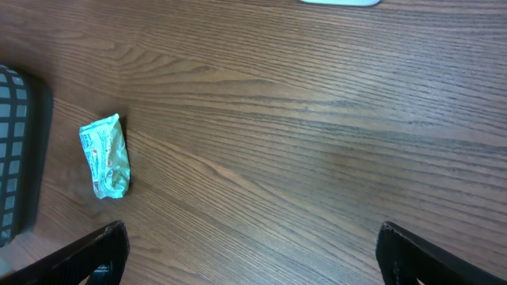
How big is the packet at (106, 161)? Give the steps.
Physical size ≈ 12.1 cm
Edge pixels: (98, 120), (114, 197)
Size in the image = √((114 − 98)² + (197 − 120)²) = 79 px
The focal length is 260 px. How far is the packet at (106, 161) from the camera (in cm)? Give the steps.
Depth = focal length × physical size ÷ size in the image = 260 × 12.1 ÷ 79 = 39.8 cm
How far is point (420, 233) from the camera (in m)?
0.247
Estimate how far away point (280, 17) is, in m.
0.292
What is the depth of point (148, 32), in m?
0.376
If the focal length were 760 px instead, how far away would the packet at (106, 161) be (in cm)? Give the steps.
Depth = focal length × physical size ÷ size in the image = 760 × 12.1 ÷ 79 = 116.4 cm
